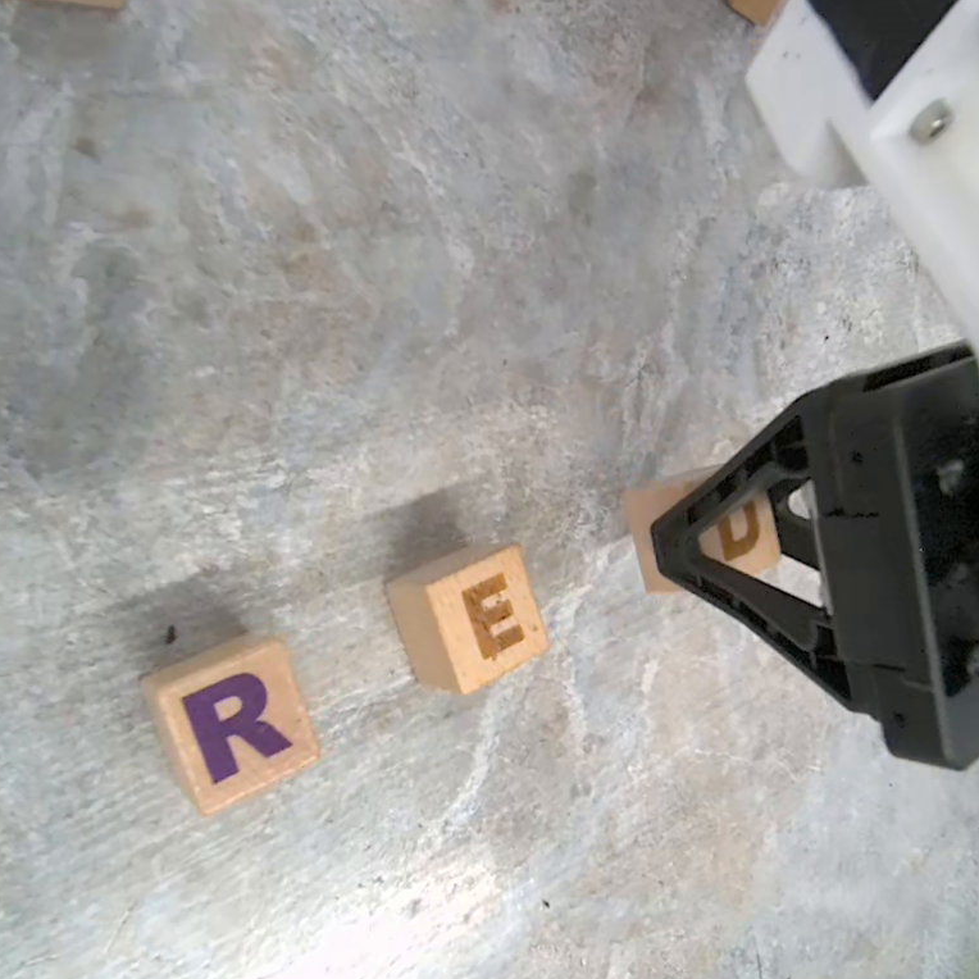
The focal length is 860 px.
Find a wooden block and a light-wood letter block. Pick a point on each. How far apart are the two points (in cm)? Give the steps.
Wooden block: at (230, 709), depth ~ 19.5 cm
Light-wood letter block: at (468, 618), depth ~ 22.6 cm
Gap in the image plane ~ 5.5 cm
Depth gap = 22.6 - 19.5 = 3.1 cm
Distance = sqrt(gap in the image plane**2 + depth gap**2) = sqrt(5.5**2 + 3.1**2) = 6.3 cm
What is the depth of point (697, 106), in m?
0.31
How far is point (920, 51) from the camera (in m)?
0.15
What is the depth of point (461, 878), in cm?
25.8
